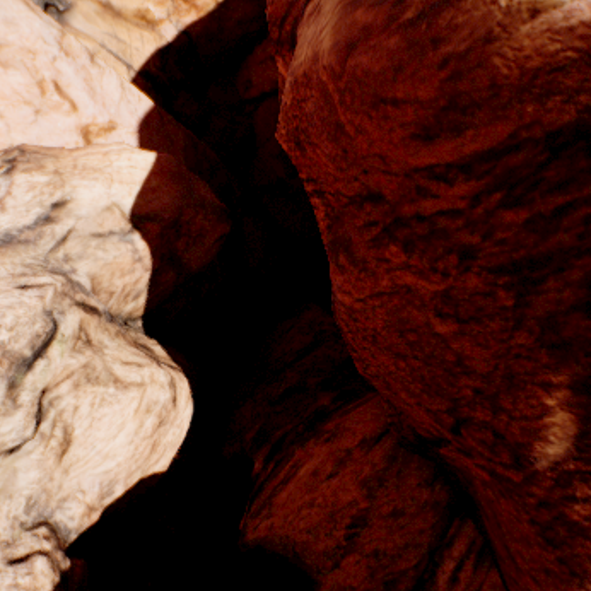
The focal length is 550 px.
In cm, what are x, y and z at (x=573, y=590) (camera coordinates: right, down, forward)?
(282, 306, 572)

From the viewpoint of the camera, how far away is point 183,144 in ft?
51.8

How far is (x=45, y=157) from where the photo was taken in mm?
10609

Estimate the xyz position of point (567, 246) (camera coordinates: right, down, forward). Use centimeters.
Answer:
(219, -37, 478)

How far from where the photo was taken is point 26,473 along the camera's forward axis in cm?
846

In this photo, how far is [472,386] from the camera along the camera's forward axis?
601 cm

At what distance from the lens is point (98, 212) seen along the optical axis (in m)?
10.1

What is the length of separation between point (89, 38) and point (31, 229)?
50.4 ft

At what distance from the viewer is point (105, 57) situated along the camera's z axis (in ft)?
70.6

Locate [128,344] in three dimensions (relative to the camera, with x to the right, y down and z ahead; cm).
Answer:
(-340, 101, 1070)

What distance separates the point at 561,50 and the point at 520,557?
210 inches

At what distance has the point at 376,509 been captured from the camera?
1174 cm

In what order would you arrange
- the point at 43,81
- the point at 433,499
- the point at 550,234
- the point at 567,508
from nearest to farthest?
the point at 550,234
the point at 567,508
the point at 433,499
the point at 43,81

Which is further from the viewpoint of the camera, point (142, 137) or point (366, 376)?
point (142, 137)

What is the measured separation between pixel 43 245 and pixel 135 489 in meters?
5.29

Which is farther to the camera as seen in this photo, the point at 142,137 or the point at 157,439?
the point at 142,137

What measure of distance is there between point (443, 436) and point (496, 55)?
450cm

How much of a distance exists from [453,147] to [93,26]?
21.2 metres

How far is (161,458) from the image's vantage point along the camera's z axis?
11.4 m

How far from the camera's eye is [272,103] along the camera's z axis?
24546 millimetres

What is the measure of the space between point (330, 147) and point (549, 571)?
544 cm

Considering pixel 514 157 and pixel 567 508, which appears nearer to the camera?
pixel 514 157

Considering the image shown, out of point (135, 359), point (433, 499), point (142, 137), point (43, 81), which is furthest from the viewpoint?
point (142, 137)
